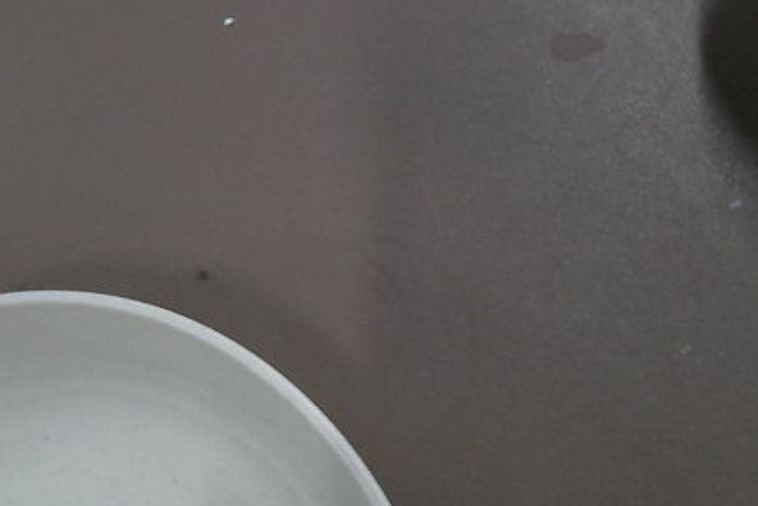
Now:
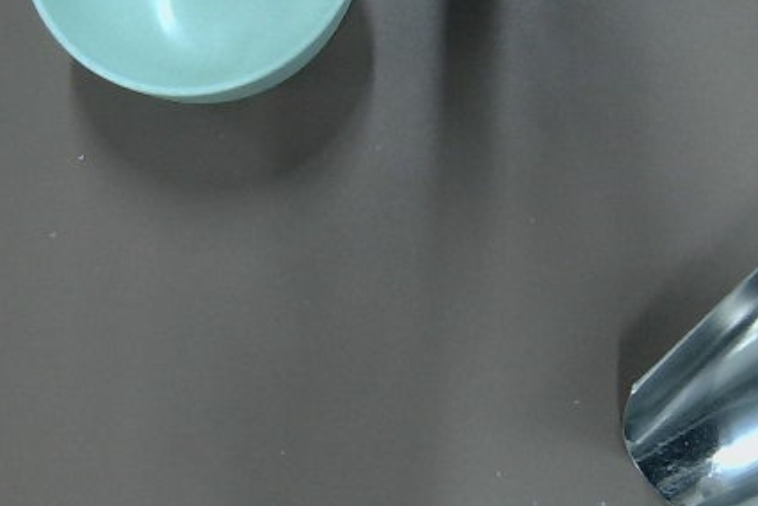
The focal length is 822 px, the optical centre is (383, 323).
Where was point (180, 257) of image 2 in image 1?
out of view
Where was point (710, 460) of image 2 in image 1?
out of view
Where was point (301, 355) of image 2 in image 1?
out of view
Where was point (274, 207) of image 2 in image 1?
out of view
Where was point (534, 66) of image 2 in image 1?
out of view
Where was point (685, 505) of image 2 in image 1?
out of view
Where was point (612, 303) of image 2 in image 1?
out of view
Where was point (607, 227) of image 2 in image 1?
out of view
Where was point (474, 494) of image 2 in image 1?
out of view
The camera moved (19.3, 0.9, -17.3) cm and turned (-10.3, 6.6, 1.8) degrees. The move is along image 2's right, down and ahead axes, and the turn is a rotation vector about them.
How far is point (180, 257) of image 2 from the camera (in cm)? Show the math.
In image 1: out of view, so can't triangulate
Estimated depth ≈ 35.8 cm
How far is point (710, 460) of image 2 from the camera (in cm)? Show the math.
In image 1: out of view, so can't triangulate
Estimated depth ≈ 31.4 cm
